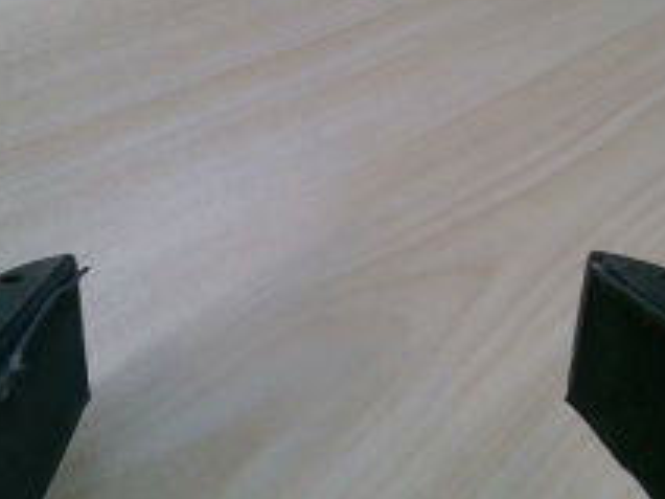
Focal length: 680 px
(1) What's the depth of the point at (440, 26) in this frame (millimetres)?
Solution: 202
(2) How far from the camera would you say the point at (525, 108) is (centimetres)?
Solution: 19.9
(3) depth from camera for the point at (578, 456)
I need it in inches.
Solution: 6.0
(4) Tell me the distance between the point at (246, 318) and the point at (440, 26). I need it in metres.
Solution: 0.113
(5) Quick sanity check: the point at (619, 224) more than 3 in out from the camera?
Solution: Yes
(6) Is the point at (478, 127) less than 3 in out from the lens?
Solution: No
